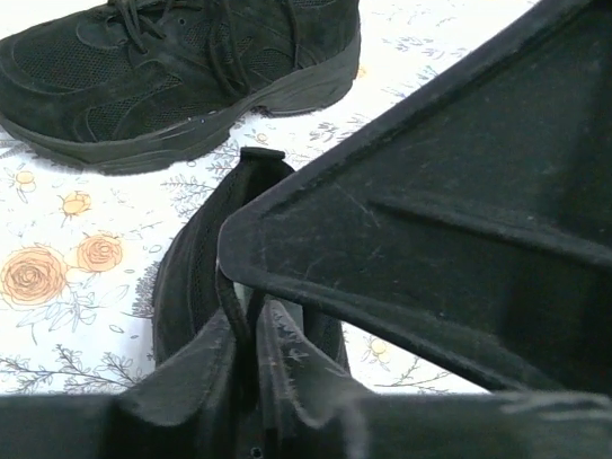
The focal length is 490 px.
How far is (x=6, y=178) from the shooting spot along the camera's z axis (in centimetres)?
29.2

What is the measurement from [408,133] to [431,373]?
0.256 meters

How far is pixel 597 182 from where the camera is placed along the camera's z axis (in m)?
0.075

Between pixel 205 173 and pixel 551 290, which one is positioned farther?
pixel 205 173

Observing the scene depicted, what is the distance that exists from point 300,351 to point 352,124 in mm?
332

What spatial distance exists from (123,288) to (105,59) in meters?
0.136

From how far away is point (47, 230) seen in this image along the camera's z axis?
282 mm

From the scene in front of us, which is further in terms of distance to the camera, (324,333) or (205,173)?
(205,173)

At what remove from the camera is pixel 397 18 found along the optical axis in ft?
1.690

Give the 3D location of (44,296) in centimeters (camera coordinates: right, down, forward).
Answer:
(-14.9, 3.8, 26.1)

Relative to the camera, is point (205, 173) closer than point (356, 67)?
Yes

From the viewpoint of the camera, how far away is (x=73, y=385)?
0.241 meters

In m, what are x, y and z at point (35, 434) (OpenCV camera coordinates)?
(-0.018, 0.014, 0.030)

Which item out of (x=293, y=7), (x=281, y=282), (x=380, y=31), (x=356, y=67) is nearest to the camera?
(x=281, y=282)

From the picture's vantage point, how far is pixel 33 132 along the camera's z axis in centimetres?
27.6

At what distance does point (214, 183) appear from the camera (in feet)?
1.112

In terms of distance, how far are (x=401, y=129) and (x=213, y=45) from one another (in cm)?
24.8

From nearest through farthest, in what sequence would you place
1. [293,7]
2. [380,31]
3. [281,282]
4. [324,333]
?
[281,282] → [324,333] → [293,7] → [380,31]

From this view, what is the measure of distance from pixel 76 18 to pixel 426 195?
285 millimetres

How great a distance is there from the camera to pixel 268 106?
1.222ft

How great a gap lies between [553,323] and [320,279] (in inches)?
1.55

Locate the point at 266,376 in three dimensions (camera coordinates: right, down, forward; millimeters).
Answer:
(-7, 27, 87)

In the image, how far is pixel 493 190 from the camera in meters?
0.079
